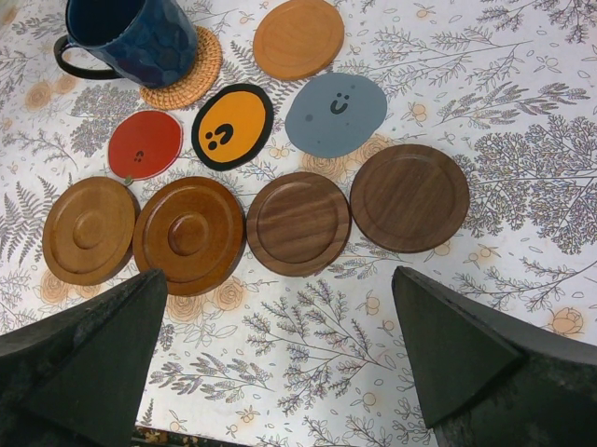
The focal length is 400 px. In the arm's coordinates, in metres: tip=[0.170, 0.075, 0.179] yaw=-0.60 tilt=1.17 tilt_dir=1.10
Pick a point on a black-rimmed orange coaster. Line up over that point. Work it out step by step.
Black-rimmed orange coaster: at (234, 121)
Where the gripper would land: (347, 311)
Error right in the image ≈ -0.099 m
Error up in the image ≈ 0.180 m
Image right, in the arm's axes = (cos(yaw), sin(yaw)) = (cos(-0.60), sin(-0.60)) = (0.825, -0.565)
Image up, in the arm's axes = (-sin(yaw), cos(yaw)) = (0.565, 0.825)
Move = error right × image right + error up × image up = -0.099 × (0.825, -0.565) + 0.180 × (0.565, 0.825) = (0.020, 0.204) m
Goal = tip + move = (0.170, 0.075) + (0.020, 0.204) = (0.190, 0.279) m
Distance to move = √(0.020² + 0.204²) = 0.205 m
Lined up before moving (within 0.02 m)? 0.205 ≥ 0.02, so no
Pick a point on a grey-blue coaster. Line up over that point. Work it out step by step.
Grey-blue coaster: at (339, 109)
Where the gripper would land: (347, 311)
Error right in the image ≈ 0.001 m
Error up in the image ≈ 0.176 m
Image right, in the arm's axes = (cos(yaw), sin(yaw)) = (cos(-0.60), sin(-0.60)) = (0.825, -0.565)
Image up, in the arm's axes = (-sin(yaw), cos(yaw)) = (0.565, 0.825)
Move = error right × image right + error up × image up = 0.001 × (0.825, -0.565) + 0.176 × (0.565, 0.825) = (0.100, 0.145) m
Goal = tip + move = (0.170, 0.075) + (0.100, 0.145) = (0.270, 0.220) m
Distance to move = √(0.100² + 0.145²) = 0.176 m
Lined up before moving (within 0.02 m)? 0.176 ≥ 0.02, so no
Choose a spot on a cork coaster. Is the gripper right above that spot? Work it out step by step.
Cork coaster: at (168, 98)
Where the gripper would land: (347, 311)
Error right in the image ≈ -0.174 m
Error up in the image ≈ 0.220 m
Image right, in the arm's axes = (cos(yaw), sin(yaw)) = (cos(-0.60), sin(-0.60)) = (0.825, -0.565)
Image up, in the arm's axes = (-sin(yaw), cos(yaw)) = (0.565, 0.825)
Move = error right × image right + error up × image up = -0.174 × (0.825, -0.565) + 0.220 × (0.565, 0.825) = (-0.019, 0.280) m
Goal = tip + move = (0.170, 0.075) + (-0.019, 0.280) = (0.151, 0.355) m
Distance to move = √((-0.019)² + 0.280²) = 0.281 m
Lined up (within 0.02 m)? 0.281 ≥ 0.02, so no
